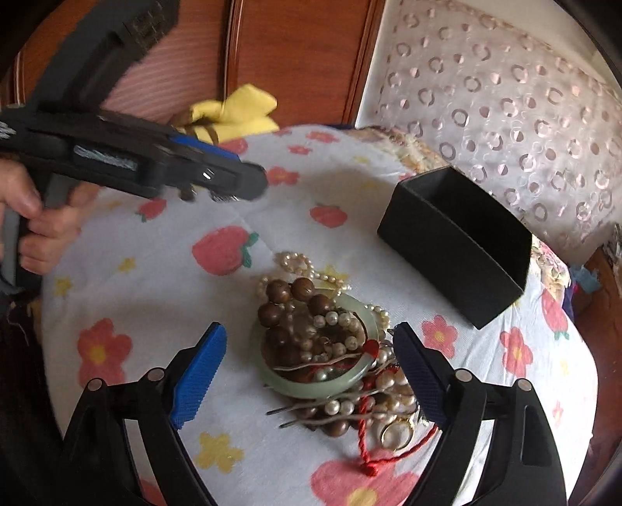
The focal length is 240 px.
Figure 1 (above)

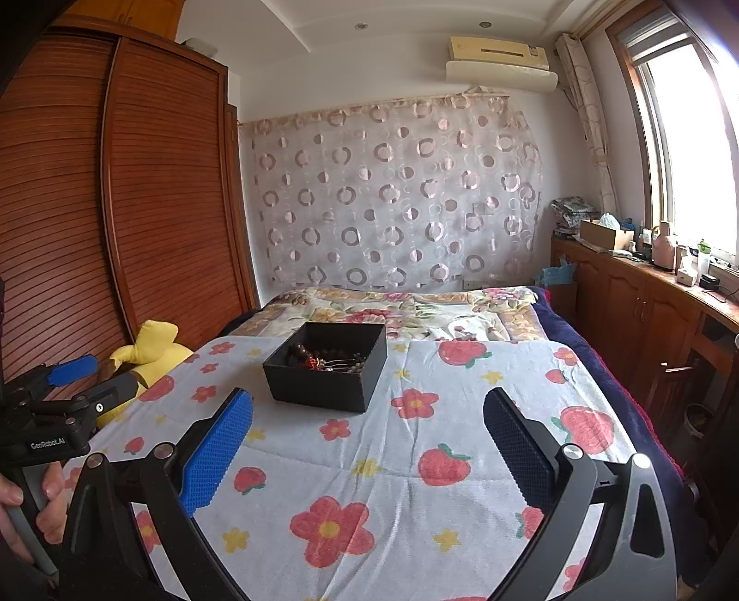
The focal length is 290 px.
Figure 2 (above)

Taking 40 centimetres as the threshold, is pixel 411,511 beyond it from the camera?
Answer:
No
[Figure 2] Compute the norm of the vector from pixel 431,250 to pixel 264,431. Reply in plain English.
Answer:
About 200.8 centimetres apart.
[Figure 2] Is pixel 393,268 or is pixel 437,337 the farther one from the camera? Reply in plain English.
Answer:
Looks like pixel 393,268.
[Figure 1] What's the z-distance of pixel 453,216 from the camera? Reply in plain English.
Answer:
About 25.0 centimetres.
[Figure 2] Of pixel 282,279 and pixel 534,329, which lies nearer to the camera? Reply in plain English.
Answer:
Closer: pixel 534,329
